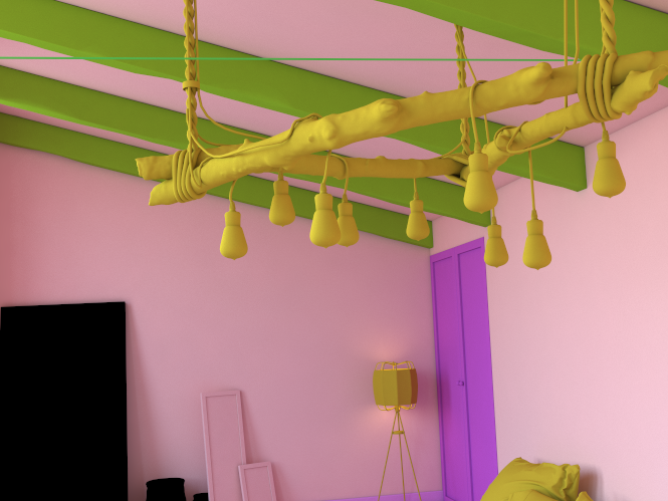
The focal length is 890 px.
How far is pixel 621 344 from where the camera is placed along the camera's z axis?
5.49 meters

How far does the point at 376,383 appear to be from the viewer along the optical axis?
8.93 metres

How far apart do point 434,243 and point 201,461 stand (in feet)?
10.6

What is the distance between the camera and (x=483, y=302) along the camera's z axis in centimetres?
796

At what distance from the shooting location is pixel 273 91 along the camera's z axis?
5.58 m

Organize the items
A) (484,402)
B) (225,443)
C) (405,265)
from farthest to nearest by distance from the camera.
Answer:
(405,265)
(225,443)
(484,402)

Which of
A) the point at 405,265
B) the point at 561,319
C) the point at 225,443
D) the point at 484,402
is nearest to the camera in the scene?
the point at 561,319

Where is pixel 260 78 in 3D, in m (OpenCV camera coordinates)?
(-0.45, -1.07, 5.58)

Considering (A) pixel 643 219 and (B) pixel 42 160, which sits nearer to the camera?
(A) pixel 643 219

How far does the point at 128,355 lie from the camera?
883 centimetres

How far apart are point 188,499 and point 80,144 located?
3647 millimetres

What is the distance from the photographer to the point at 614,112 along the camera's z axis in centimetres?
263

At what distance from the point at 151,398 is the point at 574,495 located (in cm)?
452

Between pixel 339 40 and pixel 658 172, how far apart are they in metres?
1.97

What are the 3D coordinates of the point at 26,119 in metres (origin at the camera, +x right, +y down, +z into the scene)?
(-2.98, -1.27, 8.77)

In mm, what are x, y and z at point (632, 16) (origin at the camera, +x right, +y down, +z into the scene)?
(1298, -1018, 3841)

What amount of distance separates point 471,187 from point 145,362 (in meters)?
6.77

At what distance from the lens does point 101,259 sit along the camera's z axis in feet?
29.2

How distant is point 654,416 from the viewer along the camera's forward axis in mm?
5128

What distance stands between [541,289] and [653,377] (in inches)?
63.9

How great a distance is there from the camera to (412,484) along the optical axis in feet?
30.2

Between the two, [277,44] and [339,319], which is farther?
[339,319]

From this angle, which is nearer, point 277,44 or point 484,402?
point 277,44
